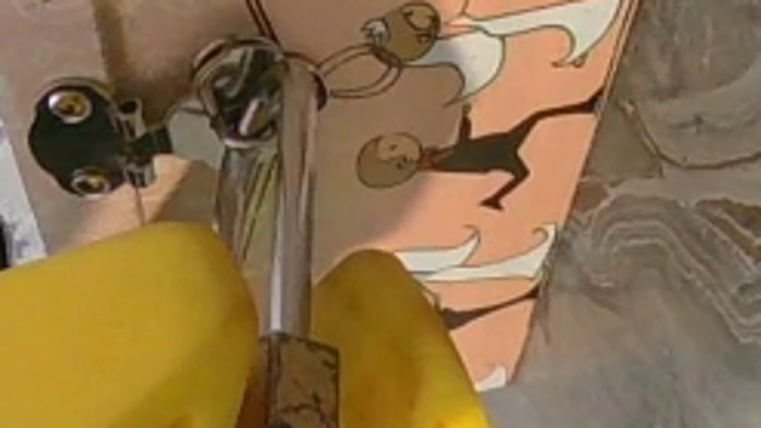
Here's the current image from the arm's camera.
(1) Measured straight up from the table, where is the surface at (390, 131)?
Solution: The surface at (390, 131) is 0.035 m above the table.
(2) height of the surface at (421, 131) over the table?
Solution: The surface at (421, 131) is 0.030 m above the table.
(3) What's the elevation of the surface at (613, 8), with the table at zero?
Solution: Measured up from the table, the surface at (613, 8) is at 0.000 m.
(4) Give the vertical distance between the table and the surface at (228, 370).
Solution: The surface at (228, 370) is 0.066 m above the table.
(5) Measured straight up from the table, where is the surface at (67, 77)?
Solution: Relative to the table, the height of the surface at (67, 77) is 0.076 m.
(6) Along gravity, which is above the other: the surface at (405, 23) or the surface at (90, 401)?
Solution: The one that's higher is the surface at (90, 401).
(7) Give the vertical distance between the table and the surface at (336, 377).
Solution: Measured up from the table, the surface at (336, 377) is at 0.056 m.
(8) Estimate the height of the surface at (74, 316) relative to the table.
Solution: The surface at (74, 316) is 0.078 m above the table.
